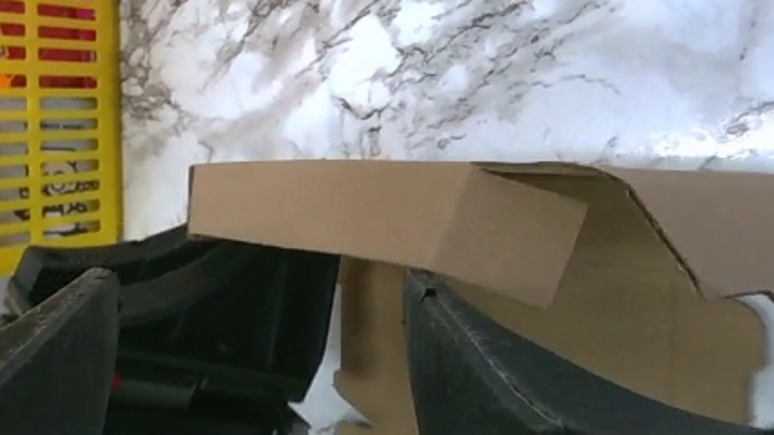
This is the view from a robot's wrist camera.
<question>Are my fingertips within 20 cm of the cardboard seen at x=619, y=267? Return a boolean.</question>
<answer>true</answer>
